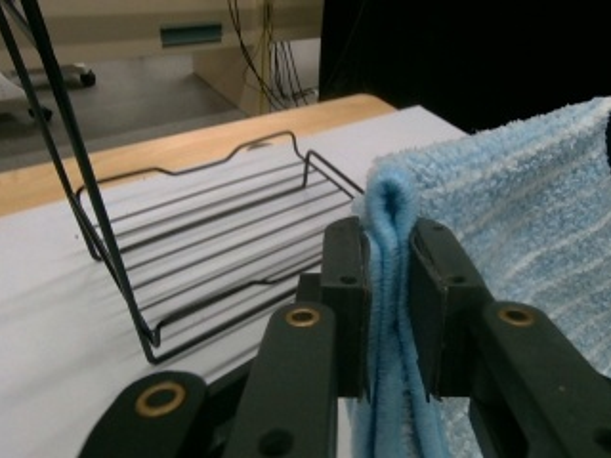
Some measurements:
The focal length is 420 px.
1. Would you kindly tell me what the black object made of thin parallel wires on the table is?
It is a wire rack.
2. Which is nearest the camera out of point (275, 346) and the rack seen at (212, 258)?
point (275, 346)
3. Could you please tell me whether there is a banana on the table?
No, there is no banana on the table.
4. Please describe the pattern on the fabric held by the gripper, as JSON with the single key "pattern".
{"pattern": "striped"}
